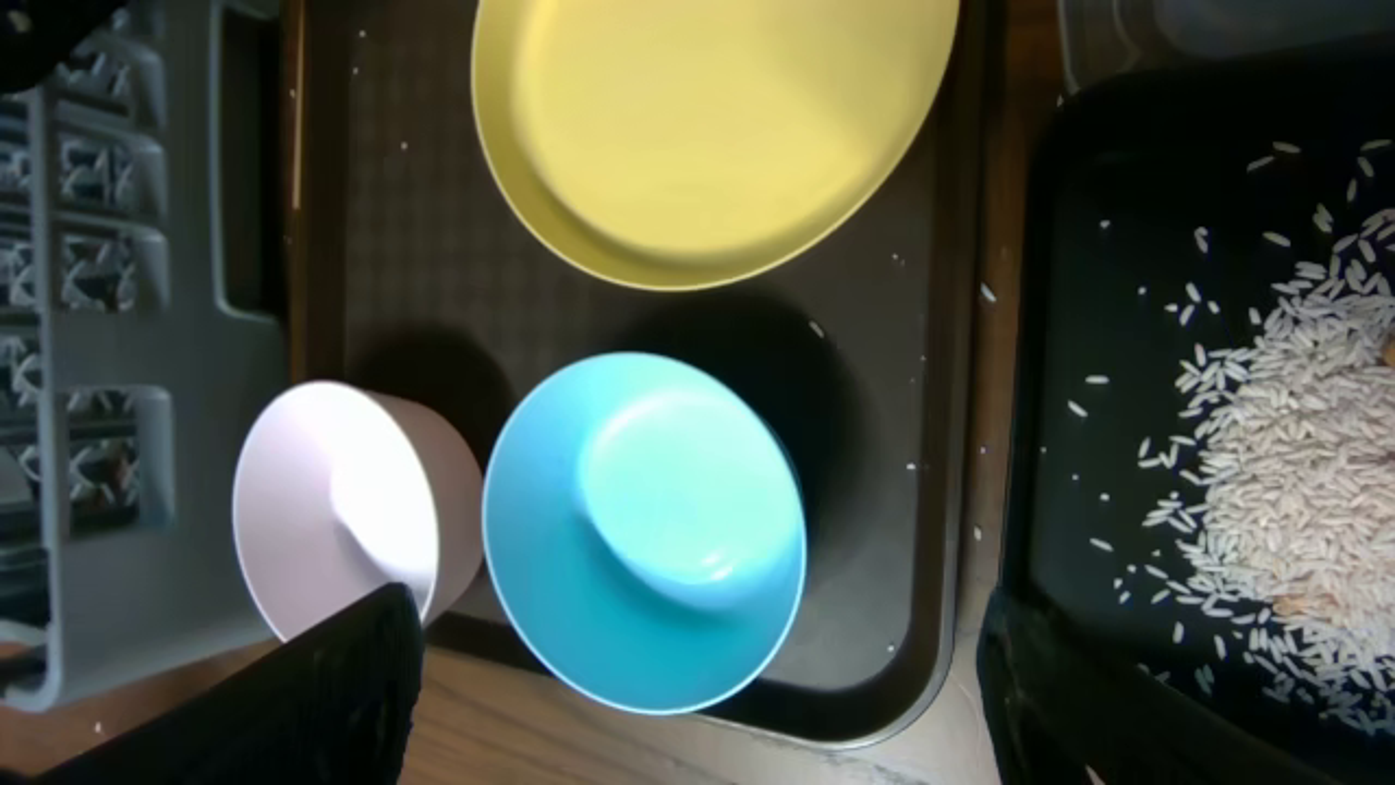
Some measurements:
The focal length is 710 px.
Going by the image alone, is the black tray at <1149, 145> on the right or the left of the light-blue bowl at <641, 487>? Right
is the black tray at <1149, 145> down or up from the light-blue bowl at <641, 487> in the frame Up
Does the light-blue bowl at <641, 487> measure more than 9 centimetres in width? Yes
